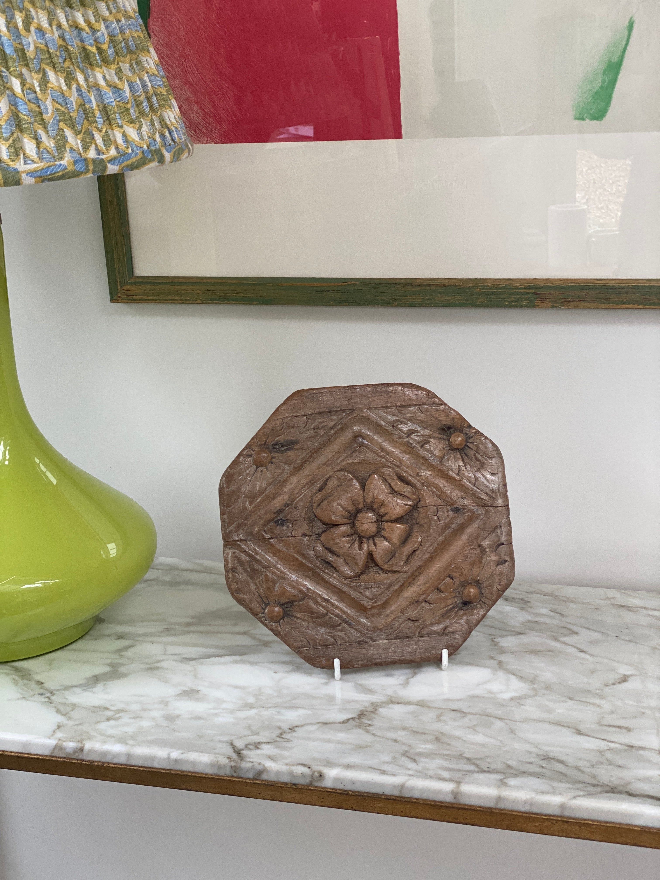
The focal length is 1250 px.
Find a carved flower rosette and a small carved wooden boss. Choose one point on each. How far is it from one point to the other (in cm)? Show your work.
Carved flower rosette: pixel (366, 523), depth: about 90.6 cm
Small carved wooden boss: pixel (368, 525), depth: about 90.6 cm
Offset across the image: about 0.2 cm
Depth offset = 90.6 - 90.6 = 0.0 cm
Distance = sqrt(offset across the image^2 + depth offset^2) = sqrt(0.2^2 + 0.0^2) = 0.2 cm
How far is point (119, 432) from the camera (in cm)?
113.8
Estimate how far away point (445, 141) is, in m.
0.972
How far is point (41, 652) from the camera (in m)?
0.970
